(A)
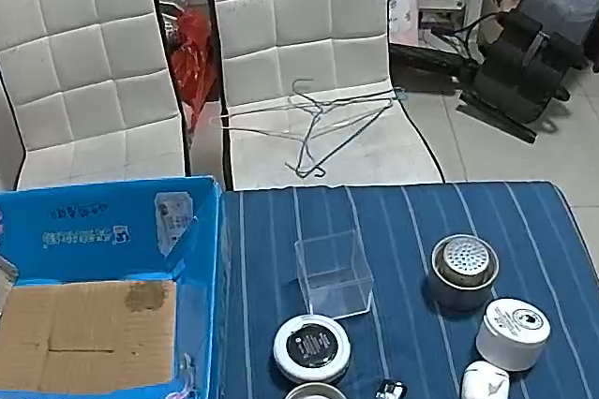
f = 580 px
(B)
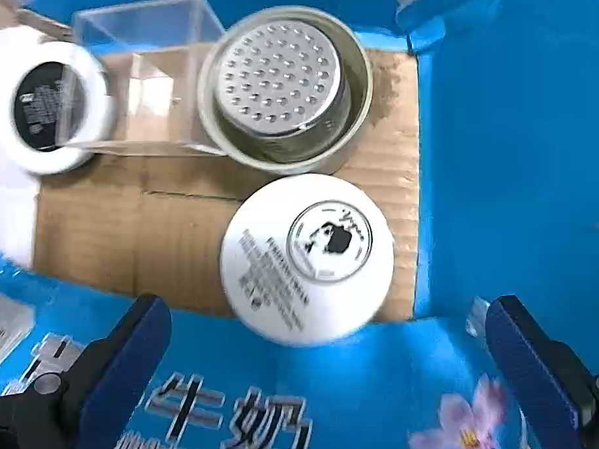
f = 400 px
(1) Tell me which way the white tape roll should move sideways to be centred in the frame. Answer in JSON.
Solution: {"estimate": "right"}
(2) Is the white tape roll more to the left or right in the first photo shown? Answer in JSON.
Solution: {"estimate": "right"}
